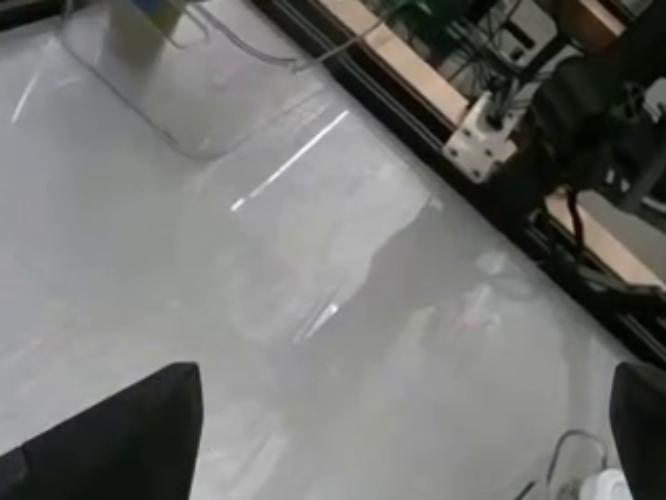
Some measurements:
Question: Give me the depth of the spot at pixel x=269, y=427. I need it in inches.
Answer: Roughly 15.4 inches

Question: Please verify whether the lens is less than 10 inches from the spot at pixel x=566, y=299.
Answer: No

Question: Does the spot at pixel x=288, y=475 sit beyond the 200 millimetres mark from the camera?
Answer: Yes

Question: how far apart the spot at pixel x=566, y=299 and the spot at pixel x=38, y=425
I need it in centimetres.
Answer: Roughly 49.9 centimetres

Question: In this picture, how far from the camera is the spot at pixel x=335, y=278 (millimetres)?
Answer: Roughly 498 millimetres

